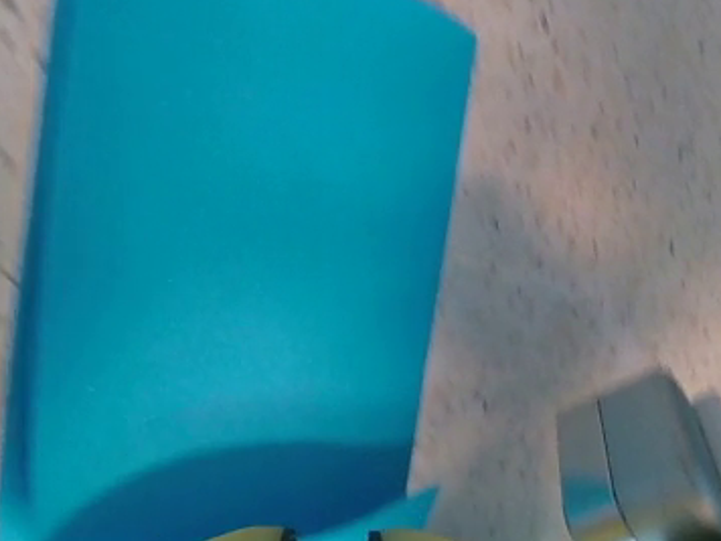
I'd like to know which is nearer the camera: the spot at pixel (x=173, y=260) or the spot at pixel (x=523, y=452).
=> spot at pixel (x=173, y=260)
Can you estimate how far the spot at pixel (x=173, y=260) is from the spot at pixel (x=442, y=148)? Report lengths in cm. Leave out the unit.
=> 7.2
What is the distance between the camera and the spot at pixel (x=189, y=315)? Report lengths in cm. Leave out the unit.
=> 13.0
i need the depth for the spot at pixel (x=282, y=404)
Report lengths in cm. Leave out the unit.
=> 14.9
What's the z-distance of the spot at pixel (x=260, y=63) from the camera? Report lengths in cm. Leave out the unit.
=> 13.4
